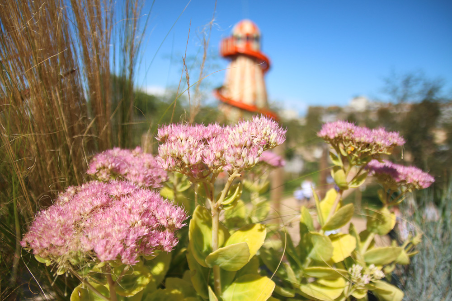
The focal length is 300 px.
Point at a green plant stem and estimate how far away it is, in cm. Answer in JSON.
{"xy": [216, 226], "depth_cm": 25.0}
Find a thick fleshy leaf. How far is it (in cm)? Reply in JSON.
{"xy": [203, 234], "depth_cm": 27.3}
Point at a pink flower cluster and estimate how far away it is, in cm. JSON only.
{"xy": [105, 224], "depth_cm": 21.1}
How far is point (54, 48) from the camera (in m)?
0.31
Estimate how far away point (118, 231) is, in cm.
20.8
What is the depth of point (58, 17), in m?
0.31
